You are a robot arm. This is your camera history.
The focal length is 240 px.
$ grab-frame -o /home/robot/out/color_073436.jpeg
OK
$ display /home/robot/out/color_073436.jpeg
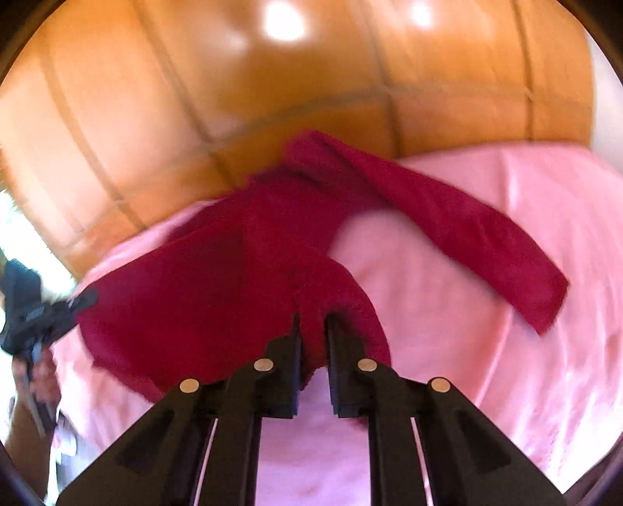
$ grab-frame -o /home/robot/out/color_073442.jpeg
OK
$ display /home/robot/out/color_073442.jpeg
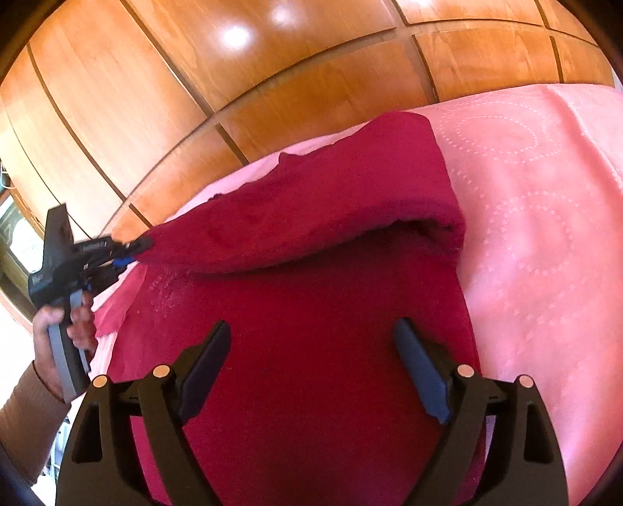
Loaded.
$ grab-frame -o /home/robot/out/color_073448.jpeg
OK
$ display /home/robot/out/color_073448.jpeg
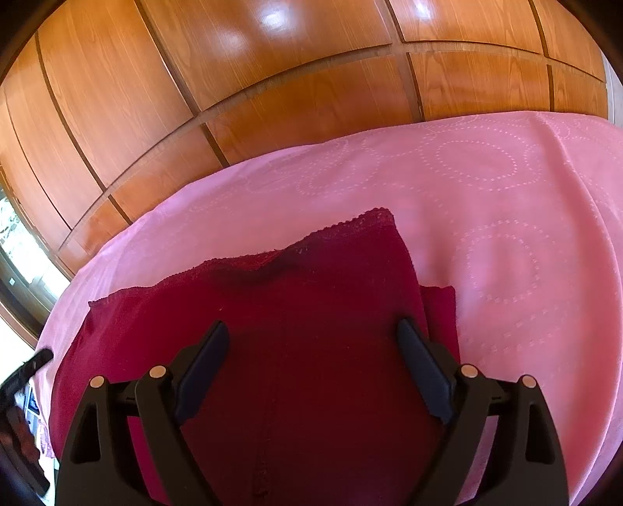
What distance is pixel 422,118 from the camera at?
Estimated at 31.2 centimetres.
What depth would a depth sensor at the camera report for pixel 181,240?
It's 33.2 centimetres away.
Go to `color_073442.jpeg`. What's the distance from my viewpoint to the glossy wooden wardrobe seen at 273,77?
The glossy wooden wardrobe seen at 273,77 sits about 30.9 centimetres away.
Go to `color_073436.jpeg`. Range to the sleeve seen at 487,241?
About 19.8 centimetres.
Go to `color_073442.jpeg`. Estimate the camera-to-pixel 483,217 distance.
Looks like 13.5 centimetres.
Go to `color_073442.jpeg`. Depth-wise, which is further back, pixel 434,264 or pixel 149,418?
Pixel 434,264 is the farther one.
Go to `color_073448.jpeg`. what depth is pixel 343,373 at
Around 10.4 centimetres.
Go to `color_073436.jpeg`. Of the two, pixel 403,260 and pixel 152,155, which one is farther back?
The more distant is pixel 152,155.
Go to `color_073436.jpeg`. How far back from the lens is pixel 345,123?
Maybe 43.6 centimetres.
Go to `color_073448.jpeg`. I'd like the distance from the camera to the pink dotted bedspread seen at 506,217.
That's 14.7 centimetres.
